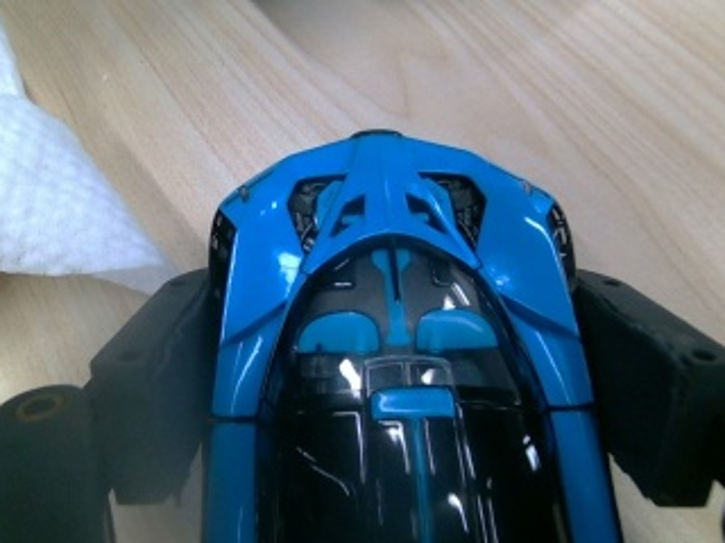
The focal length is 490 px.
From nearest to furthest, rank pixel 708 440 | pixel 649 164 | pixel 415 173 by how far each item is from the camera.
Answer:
pixel 708 440
pixel 415 173
pixel 649 164

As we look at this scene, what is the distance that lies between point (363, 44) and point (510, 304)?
0.324ft

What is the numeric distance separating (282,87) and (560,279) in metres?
0.093

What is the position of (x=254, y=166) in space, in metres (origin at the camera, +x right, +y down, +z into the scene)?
(-0.027, -0.027, 0.124)

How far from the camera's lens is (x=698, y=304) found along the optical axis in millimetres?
113

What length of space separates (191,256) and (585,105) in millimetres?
110

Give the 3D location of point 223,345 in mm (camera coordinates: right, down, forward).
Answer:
(-21, 11, 73)

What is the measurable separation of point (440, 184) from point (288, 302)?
3.4 centimetres

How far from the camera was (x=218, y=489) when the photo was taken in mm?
66

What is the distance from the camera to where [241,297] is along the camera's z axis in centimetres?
7.5

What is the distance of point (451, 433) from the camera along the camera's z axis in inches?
2.62

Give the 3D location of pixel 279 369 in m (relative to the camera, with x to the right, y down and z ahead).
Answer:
(-0.012, 0.015, 0.072)

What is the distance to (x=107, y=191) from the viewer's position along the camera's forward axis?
0.102 metres

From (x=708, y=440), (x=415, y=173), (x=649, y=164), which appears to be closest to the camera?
(x=708, y=440)

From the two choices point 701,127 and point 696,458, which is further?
point 701,127

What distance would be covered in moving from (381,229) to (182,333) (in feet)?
0.112

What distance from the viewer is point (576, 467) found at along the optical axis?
0.067m

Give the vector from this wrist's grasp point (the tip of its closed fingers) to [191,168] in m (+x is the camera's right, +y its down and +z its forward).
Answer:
(-0.048, -0.033, 0.011)

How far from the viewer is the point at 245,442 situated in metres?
0.067

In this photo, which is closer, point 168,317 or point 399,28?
point 168,317

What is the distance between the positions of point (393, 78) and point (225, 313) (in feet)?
0.300

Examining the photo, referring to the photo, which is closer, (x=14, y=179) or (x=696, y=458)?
(x=696, y=458)

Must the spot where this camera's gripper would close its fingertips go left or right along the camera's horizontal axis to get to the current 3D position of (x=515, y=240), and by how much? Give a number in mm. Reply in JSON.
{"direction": "right", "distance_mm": 20}

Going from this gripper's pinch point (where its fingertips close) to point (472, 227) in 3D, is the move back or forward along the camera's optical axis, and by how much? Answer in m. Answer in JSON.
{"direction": "back", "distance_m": 0.031}

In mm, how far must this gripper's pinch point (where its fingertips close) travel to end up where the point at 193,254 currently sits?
45

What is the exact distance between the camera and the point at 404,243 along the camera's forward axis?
0.259 feet

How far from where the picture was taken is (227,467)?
66mm
